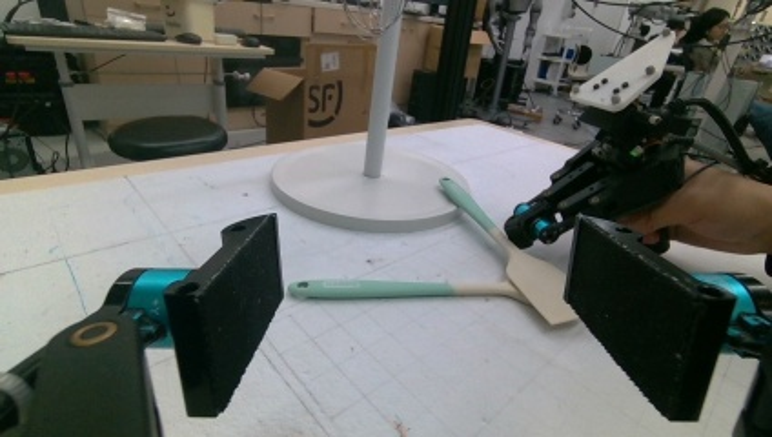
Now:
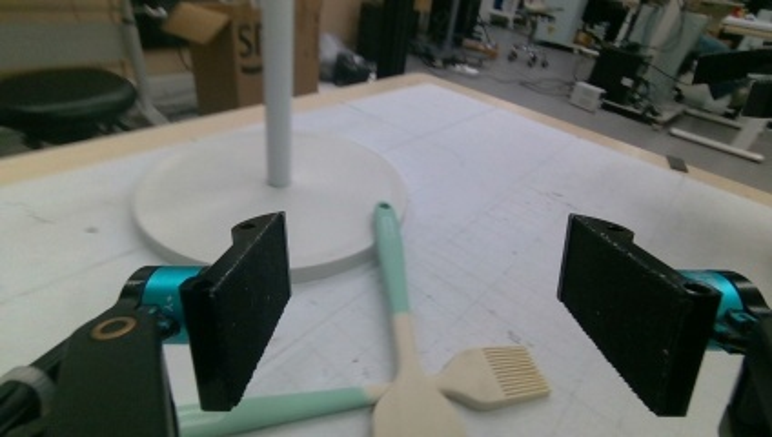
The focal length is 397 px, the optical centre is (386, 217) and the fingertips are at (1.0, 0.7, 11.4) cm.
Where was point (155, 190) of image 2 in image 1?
[287, 173]
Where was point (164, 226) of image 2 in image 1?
[298, 194]
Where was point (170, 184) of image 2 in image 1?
[295, 172]
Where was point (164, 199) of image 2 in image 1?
[294, 179]
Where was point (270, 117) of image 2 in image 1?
[371, 131]
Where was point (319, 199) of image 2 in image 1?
[403, 186]
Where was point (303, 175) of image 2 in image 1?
[388, 172]
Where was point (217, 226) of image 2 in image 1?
[334, 197]
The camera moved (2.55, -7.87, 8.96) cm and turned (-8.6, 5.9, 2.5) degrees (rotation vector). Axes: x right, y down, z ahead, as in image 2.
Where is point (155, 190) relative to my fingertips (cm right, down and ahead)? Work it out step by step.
In image 1: (287, 173)
Lens distortion: small
Corrected for the turn = (287, 173) rotated by (8.6, -5.9, -2.5) degrees = (235, 114)
Disparity in x = 235 - 155 = 80 px
Pixels from centre = 235 - 386 = -151 px
Depth = (focal length * move right - pixels from centre * move ahead) / disparity = (397 * 2.55 - (-151) * 8.96) / 80 = (1012.35 - (-1352.96)) / 80 = 2365.31 / 80 = 29.6 cm
Right of the camera ≈ -17.4 cm
Down from the camera ≈ -2.1 cm
Offset = (right, down, depth) - fingertips = (-17.4, -2.1, 29.6) - (1.0, 0.7, 11.4) = (-18.4, -2.8, 18.2) cm
Between the fingers? no
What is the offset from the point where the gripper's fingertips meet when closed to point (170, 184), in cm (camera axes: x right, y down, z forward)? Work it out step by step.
In image 1: (295, 172)
Lens distortion: small
Corrected for the turn = (295, 172) rotated by (8.6, -5.9, -2.5) degrees = (244, 113)
Disparity in x = 244 - 170 = 74 px
Pixels from centre = 244 - 386 = -142 px
Depth = (focal length * move right - pixels from centre * move ahead) / disparity = (397 * 2.55 - (-142) * 8.96) / 74 = (1012.35 - (-1272.32)) / 74 = 2284.67 / 74 = 30.9 cm
Right of the camera = (x - centre x) * depth / focal length = (170 - 386) * 30.9 / 397 = -16.8 cm
Down from the camera = (y - centre y) * depth / focal length = (184 - 217) * 30.9 / 397 = -2.6 cm
Offset = (right, down, depth) - fingertips = (-16.8, -2.6, 30.9) - (1.0, 0.7, 11.4) = (-17.8, -3.3, 19.5) cm
Between the fingers? no
